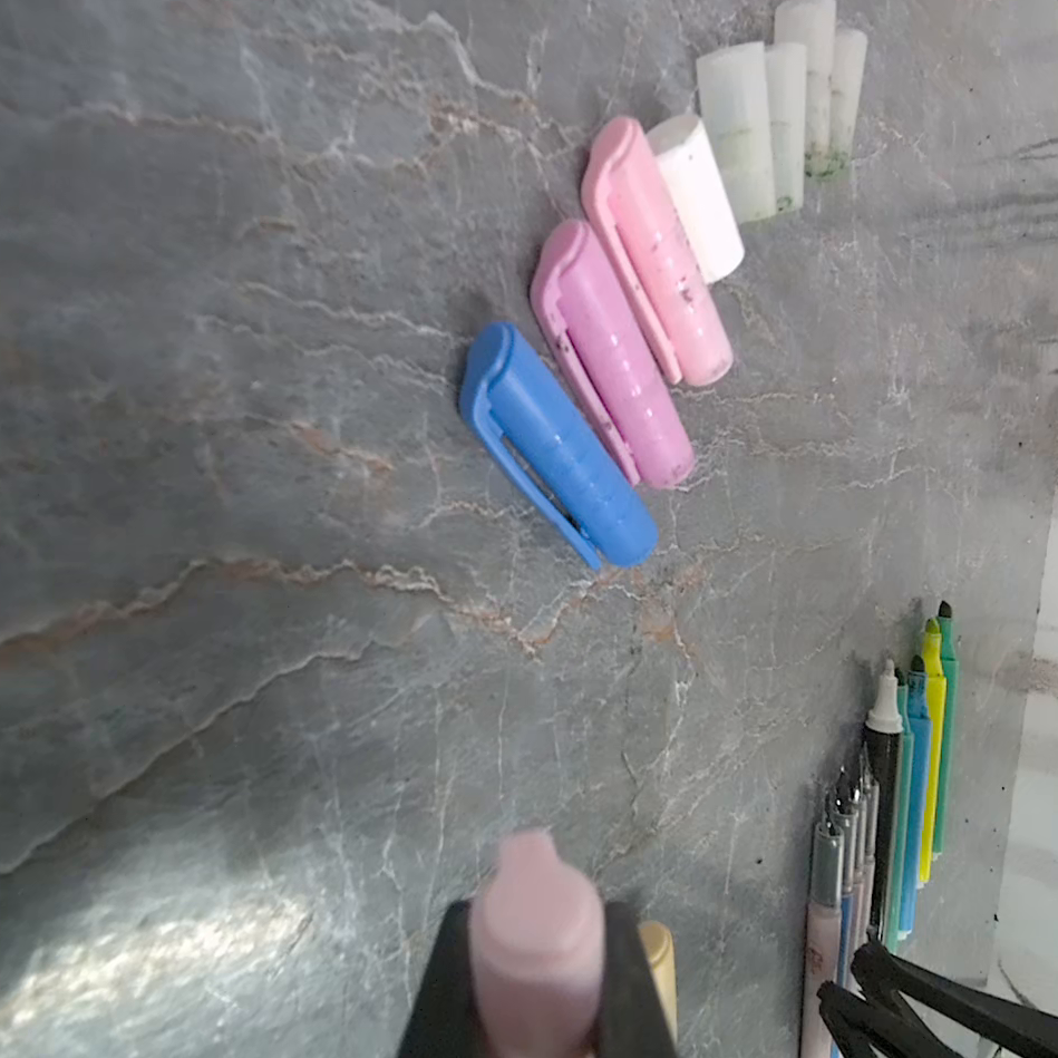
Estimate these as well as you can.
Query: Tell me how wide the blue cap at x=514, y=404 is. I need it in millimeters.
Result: 17
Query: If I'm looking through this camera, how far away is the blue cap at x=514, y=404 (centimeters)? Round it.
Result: 13
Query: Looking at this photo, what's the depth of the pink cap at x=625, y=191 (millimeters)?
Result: 146
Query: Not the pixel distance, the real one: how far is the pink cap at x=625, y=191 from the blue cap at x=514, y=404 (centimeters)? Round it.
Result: 5
